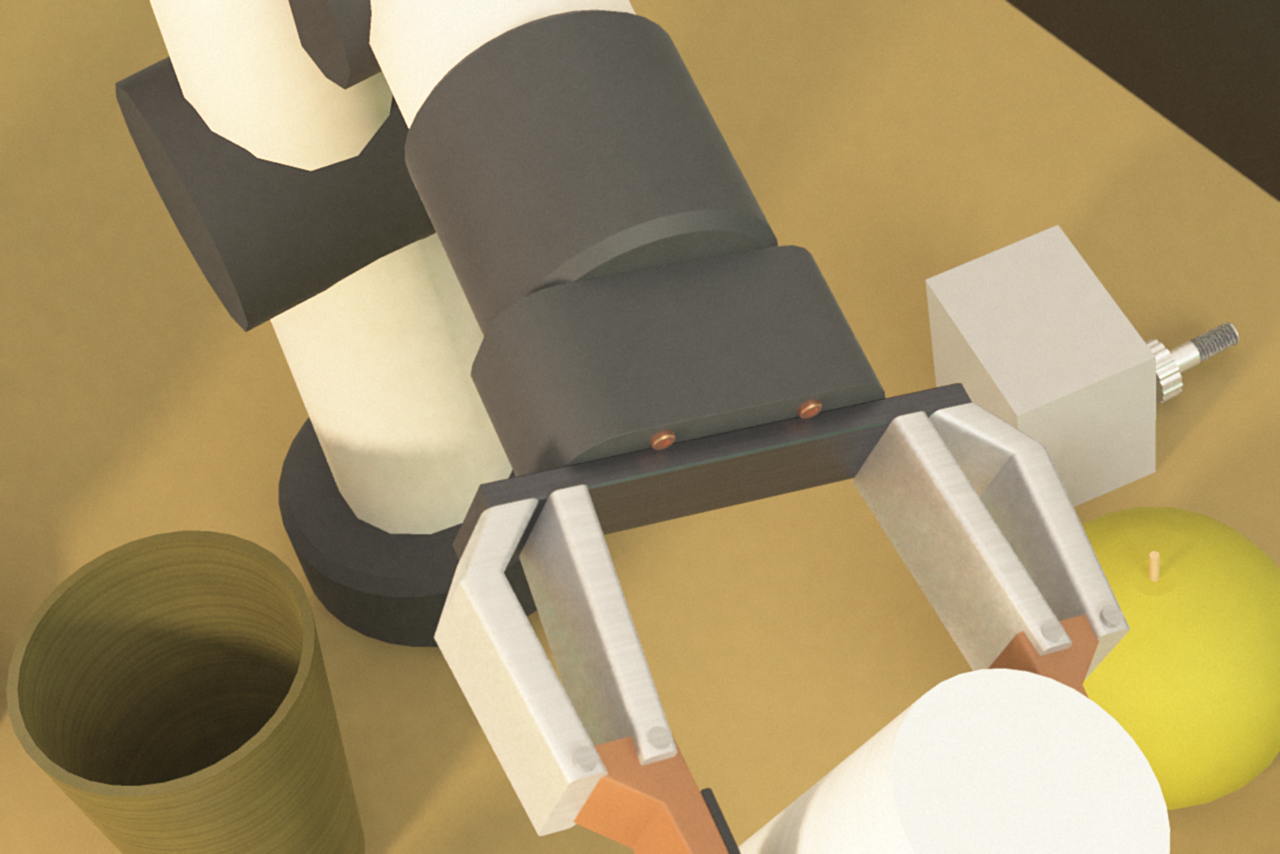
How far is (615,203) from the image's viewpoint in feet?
1.699

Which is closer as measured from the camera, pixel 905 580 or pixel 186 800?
pixel 186 800

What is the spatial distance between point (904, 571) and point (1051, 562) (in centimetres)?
26.4

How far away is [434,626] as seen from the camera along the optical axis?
0.787 metres

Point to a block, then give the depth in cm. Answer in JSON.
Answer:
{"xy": [1050, 359], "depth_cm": 76.3}

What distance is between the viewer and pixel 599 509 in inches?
20.09

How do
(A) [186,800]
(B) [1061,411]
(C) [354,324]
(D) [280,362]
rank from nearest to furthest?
(A) [186,800] → (C) [354,324] → (B) [1061,411] → (D) [280,362]

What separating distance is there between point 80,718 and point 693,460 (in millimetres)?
270

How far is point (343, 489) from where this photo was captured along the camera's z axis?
788 millimetres

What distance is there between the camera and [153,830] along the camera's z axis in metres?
0.672

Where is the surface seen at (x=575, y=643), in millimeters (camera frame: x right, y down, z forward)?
(-12, 41, 492)

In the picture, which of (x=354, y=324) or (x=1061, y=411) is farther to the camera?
(x=1061, y=411)

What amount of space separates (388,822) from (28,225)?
0.988ft

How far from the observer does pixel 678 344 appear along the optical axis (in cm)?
51.7

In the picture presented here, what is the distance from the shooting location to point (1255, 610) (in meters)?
0.682

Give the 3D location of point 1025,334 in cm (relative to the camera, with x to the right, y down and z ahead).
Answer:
(11.4, -2.7, 77.1)

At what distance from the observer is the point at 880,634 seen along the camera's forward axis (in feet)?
2.555

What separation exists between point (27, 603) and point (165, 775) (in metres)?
0.111
